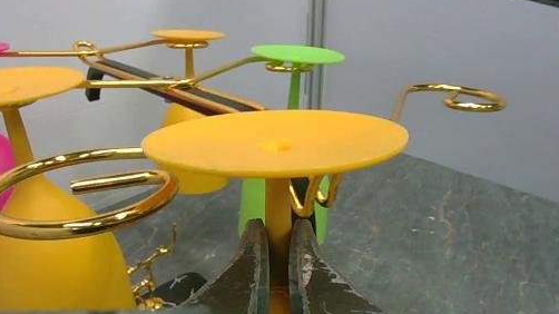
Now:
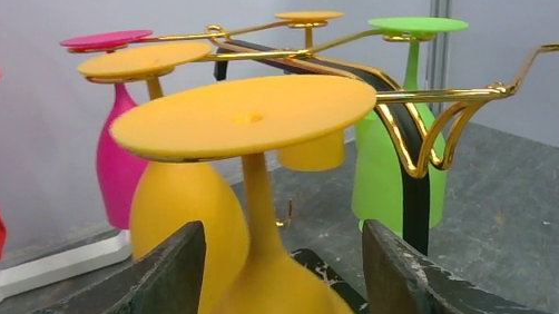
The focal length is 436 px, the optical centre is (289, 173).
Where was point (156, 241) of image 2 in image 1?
[21, 294]
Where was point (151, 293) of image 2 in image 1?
on the gripper
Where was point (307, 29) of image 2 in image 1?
[188, 50]
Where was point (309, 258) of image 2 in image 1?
[194, 281]
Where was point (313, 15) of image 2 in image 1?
[193, 34]
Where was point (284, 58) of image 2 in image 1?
[165, 87]
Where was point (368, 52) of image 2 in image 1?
[249, 67]
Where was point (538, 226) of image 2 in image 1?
[408, 233]
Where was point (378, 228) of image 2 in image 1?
on the gripper
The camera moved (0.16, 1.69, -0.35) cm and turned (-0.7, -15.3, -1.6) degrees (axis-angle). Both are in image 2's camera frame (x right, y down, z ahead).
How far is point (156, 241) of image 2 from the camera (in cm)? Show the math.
In image 1: (21, 294)
Lens distortion: small
Corrected for the turn = (21, 294) rotated by (0.7, 15.3, 1.6) degrees = (160, 270)
Disparity in y = 270 - 241 = 29 px
Pixels from centre = 270 - 173 = 97 px
Depth = (focal length × move down - pixels from centre × move ahead) / disparity = (436 × 1.69 - 97 × (-0.35)) / 29 = (736.84 - (-33.95)) / 29 = 770.79 / 29 = 26.6 cm
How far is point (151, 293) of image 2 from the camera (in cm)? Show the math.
In image 1: it moves with the camera, so can't triangulate
Estimated depth ≈ 9.0 cm
